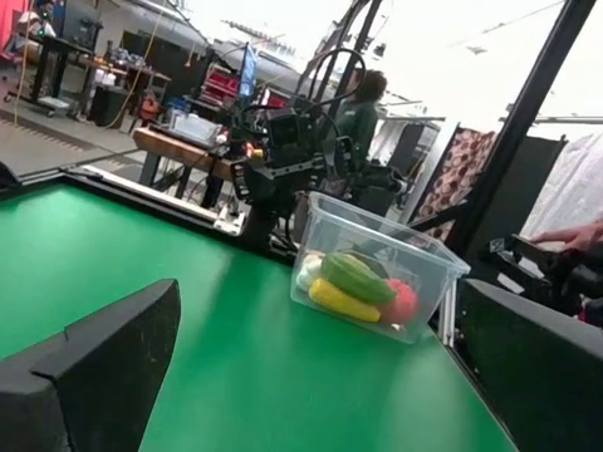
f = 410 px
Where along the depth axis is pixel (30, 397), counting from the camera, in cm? ~5.2 centimetres
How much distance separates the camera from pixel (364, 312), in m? ~0.629 metres
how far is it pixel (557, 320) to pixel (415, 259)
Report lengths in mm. ~532 millimetres
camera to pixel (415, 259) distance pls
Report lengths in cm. ~60.1 centimetres
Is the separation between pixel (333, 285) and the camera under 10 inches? No
